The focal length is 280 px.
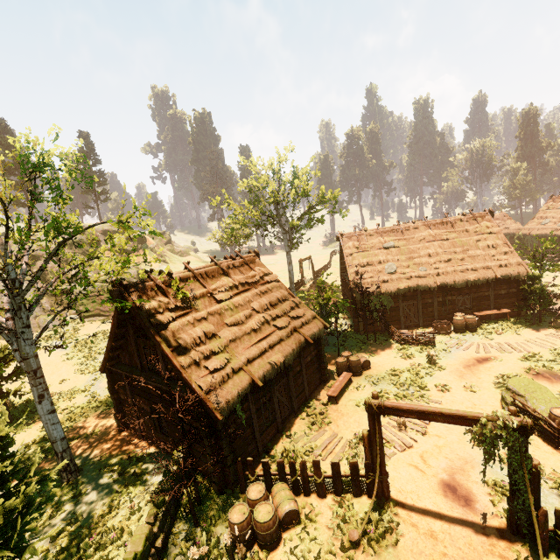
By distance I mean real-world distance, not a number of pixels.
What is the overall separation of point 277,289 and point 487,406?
11322mm

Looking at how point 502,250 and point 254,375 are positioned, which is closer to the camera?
point 254,375

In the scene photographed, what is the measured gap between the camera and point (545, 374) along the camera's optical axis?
13.9m

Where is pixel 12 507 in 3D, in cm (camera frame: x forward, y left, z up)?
(557, 532, -452)

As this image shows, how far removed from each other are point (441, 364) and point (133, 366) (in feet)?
55.1

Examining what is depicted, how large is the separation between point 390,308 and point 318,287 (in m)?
7.61

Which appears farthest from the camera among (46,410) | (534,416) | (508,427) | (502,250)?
(502,250)

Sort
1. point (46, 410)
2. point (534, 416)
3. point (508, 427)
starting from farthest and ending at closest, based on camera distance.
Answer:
point (46, 410) → point (534, 416) → point (508, 427)

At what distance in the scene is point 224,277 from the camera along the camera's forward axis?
14.7 metres

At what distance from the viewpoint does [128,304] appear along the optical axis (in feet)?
34.1

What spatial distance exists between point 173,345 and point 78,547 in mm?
6830

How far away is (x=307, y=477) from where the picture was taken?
31.2 feet

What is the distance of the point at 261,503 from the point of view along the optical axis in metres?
8.55

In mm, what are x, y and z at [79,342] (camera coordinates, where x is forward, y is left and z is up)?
(27359, 19622, -6113)

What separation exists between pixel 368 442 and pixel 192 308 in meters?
8.38

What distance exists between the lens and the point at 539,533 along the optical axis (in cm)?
696

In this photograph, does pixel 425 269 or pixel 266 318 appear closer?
pixel 266 318

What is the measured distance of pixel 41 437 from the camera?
15352mm

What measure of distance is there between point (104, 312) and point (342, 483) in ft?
106

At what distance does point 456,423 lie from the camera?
24.4ft

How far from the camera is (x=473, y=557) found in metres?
7.34

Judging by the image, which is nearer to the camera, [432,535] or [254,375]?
[432,535]

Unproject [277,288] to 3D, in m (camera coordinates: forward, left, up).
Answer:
(16.17, 0.13, -0.48)
